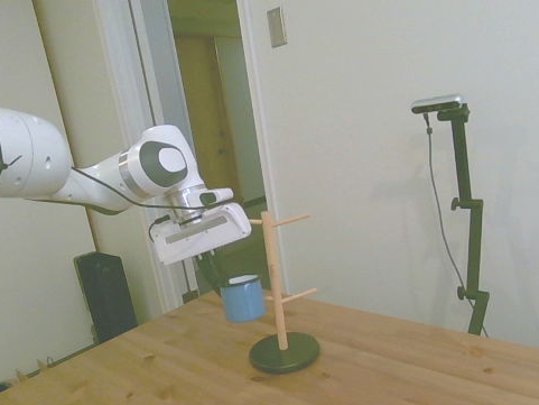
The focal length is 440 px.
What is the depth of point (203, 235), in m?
0.862
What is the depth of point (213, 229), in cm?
85.5
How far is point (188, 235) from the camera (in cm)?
86.9
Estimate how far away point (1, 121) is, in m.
0.505
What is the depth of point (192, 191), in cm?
83.7
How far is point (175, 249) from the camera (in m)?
0.881
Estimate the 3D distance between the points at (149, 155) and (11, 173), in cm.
24.9
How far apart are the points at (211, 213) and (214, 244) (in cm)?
6.0
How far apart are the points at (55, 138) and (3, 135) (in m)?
0.067
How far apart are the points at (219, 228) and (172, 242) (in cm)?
10.6
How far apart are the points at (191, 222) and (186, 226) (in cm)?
2.3
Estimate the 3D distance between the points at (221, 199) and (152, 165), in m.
0.141
